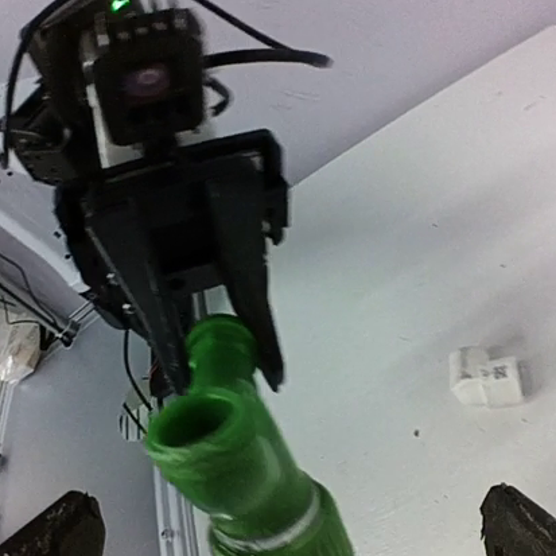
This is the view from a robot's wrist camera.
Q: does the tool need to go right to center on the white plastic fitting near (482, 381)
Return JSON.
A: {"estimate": true}
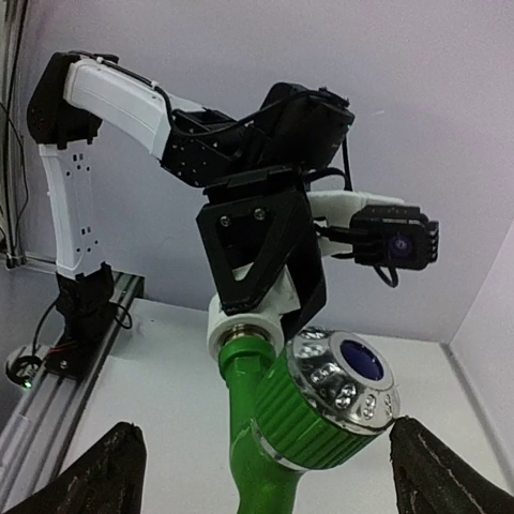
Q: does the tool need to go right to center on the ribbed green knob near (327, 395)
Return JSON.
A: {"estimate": true}
